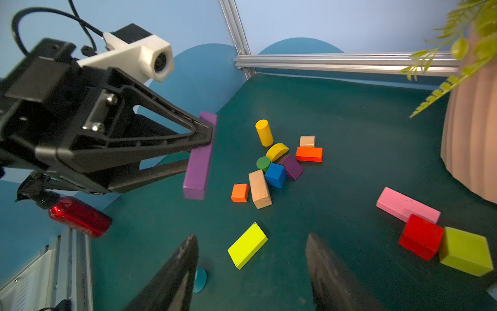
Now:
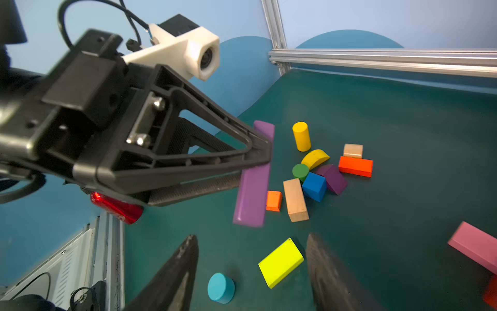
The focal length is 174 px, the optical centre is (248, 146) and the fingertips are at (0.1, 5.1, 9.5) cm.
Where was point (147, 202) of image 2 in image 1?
[107, 186]
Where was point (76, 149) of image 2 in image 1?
[36, 137]
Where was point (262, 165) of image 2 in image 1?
[205, 146]
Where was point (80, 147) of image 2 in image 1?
[40, 135]
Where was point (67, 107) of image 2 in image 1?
[28, 100]
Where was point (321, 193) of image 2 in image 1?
[281, 180]
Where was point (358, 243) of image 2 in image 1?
[311, 217]
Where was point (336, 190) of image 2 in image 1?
[294, 177]
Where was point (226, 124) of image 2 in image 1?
[173, 114]
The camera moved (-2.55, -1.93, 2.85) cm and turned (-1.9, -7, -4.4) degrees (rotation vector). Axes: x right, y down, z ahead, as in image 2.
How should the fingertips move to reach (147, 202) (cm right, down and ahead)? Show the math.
Same point in image 1: (107, 186)
Lens distortion: small
Without the rotation = (107, 186) rotated by (1.9, 7, 4.4) degrees = (138, 168)
Parallax in y = 168 - 202 = -34 px
Pixels from centre = 168 - 146 = 22 px
Depth = (focal length * move down - pixels from centre * move ahead) / parallax = (174 * (-1.93) - 22 * 2.85) / (-34) = (-335.82 - 62.7) / (-34) = -398.52 / (-34) = 11.7 cm
Right of the camera ≈ -6.8 cm
Down from the camera ≈ 3.5 cm
From the fingertips = (right, down, depth) - fingertips = (-6.8, 3.5, 11.7) - (0.1, 5.1, 9.5) = (-6.9, -1.6, 2.2) cm
Between the fingers? no
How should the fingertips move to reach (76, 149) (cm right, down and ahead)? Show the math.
Same point in image 1: (36, 137)
Lens distortion: small
Without the rotation = (36, 137) rotated by (1.9, 7, 4.4) degrees = (83, 119)
Parallax in y = 119 - 149 = -30 px
Pixels from centre = 119 - 146 = -27 px
Depth = (focal length * move down - pixels from centre * move ahead) / parallax = (174 * (-1.93) - (-27) * 2.85) / (-30) = (-335.82 - (-76.95)) / (-30) = -258.87 / (-30) = 8.6 cm
Right of the camera = (x - centre x) * depth / focal length = (76 - 248) * 8.6 / 174 = -8.5 cm
Down from the camera = (y - centre y) * depth / focal length = (149 - 146) * 8.6 / 174 = 0.1 cm
From the fingertips = (right, down, depth) - fingertips = (-8.5, 0.1, 8.6) - (0.1, 5.1, 9.5) = (-8.6, -5.0, -0.9) cm
Between the fingers? no
